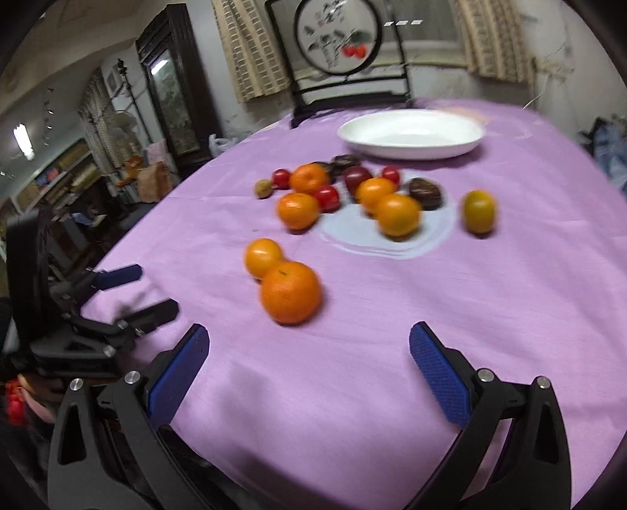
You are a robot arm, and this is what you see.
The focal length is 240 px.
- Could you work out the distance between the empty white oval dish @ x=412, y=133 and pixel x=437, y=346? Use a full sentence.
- The estimated distance from pixel x=437, y=346 to the empty white oval dish @ x=412, y=133 is 41.7cm.
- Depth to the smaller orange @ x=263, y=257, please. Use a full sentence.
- The camera is separated from the smaller orange @ x=263, y=257 by 19.0cm.
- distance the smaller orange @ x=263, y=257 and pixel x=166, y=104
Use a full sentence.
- The smaller orange @ x=263, y=257 and pixel x=166, y=104 are 193.1cm apart.
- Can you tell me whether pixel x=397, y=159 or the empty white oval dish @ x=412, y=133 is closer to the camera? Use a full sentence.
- Between pixel x=397, y=159 and the empty white oval dish @ x=412, y=133, the one closer to the camera is pixel x=397, y=159.
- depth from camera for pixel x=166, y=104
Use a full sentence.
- The range from the camera to pixel x=166, y=104 is 132.0cm.
